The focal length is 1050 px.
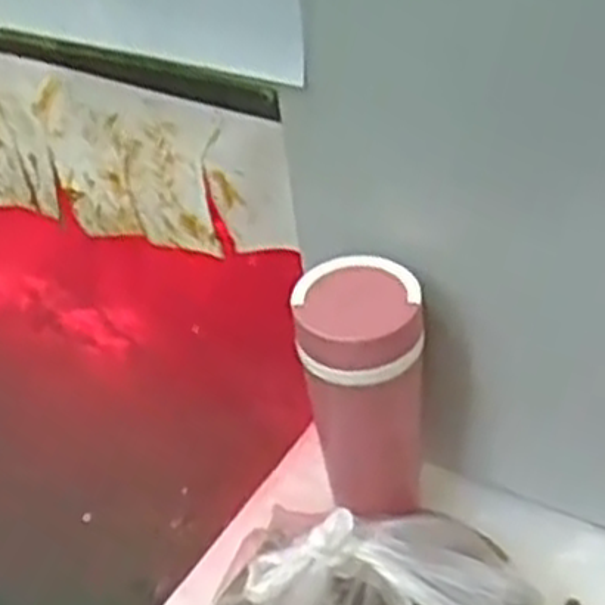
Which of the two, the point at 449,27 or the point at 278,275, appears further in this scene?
the point at 278,275

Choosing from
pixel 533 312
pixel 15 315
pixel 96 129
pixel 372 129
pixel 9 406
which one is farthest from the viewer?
pixel 15 315

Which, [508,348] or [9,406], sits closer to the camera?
[508,348]

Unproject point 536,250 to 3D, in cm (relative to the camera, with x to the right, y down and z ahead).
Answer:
(12.6, -2.8, 56.2)

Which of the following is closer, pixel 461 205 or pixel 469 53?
pixel 469 53

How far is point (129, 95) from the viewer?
0.650m

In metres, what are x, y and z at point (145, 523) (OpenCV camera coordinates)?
(-0.109, 0.152, 0.723)

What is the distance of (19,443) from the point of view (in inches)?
31.47

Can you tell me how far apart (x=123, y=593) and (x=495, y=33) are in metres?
0.434

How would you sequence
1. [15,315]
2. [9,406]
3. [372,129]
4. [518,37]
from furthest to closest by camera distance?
1. [15,315]
2. [9,406]
3. [372,129]
4. [518,37]

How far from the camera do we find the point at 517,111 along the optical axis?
464 mm

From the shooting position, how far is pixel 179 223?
2.240 ft

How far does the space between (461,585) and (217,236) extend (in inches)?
10.89

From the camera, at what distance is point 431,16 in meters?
0.442

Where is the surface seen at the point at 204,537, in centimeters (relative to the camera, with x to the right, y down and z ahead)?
(-6.7, 16.1, 71.1)

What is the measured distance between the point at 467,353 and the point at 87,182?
10.82 inches

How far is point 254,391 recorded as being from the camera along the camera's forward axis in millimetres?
851

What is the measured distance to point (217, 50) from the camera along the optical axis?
1.852ft

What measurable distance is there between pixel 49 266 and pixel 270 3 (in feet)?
1.633

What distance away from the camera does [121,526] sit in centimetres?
72.6

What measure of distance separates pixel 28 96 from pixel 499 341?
340 mm

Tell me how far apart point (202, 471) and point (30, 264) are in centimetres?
28.1

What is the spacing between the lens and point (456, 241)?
579 mm
